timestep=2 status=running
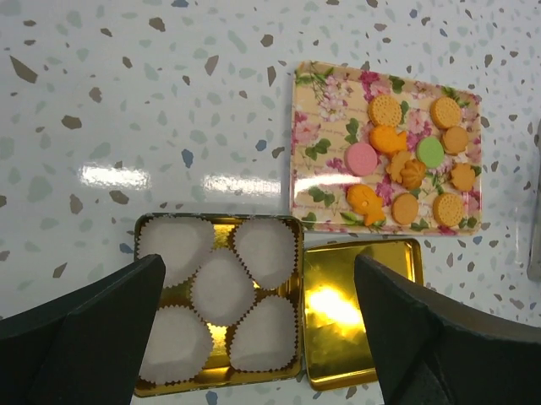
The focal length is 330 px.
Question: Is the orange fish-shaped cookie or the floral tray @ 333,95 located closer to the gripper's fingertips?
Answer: The orange fish-shaped cookie

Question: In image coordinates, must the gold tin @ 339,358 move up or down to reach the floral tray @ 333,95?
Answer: Up

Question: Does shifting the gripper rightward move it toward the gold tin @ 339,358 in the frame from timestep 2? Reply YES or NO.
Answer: YES

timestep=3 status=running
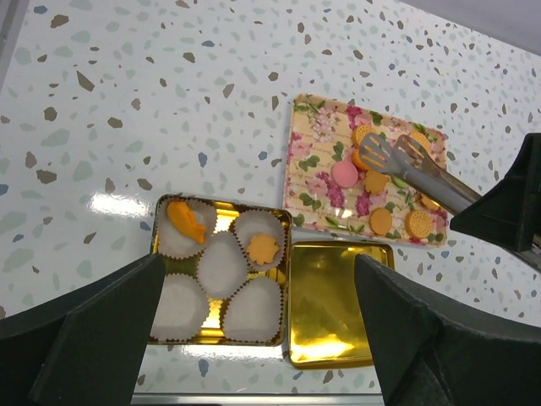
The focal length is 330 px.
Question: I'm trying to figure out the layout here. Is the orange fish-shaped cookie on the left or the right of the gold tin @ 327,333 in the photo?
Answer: Left

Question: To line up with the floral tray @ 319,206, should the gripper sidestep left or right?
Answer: Right

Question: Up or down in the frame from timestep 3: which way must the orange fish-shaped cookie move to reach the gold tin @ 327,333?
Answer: Down

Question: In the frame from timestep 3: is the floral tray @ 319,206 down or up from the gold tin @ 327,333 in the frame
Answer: Up

